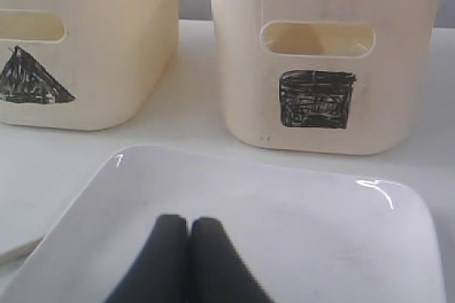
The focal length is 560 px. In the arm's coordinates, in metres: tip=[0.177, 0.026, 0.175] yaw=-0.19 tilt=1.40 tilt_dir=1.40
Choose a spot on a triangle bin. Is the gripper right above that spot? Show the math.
Triangle bin: pixel (62, 22)
Going straight down, the gripper lands: below the image
Error right in the image ≈ -0.106 m
Error up in the image ≈ 0.341 m
Image right, in the arm's axes = (cos(yaw), sin(yaw)) = (cos(-0.19), sin(-0.19)) = (0.982, -0.189)
Image up, in the arm's axes = (-sin(yaw), cos(yaw)) = (0.189, 0.982)
Move = error right × image right + error up × image up = -0.106 × (0.982, -0.189) + 0.341 × (0.189, 0.982) = (-0.040, 0.355) m
New position = tip + move = (0.177, 0.026) + (-0.040, 0.355) = (0.137, 0.381) m
Length of the move = √((-0.040)² + 0.355²) = 0.357 m
Lined up (within 0.02 m)? 0.357 ≥ 0.02, so no
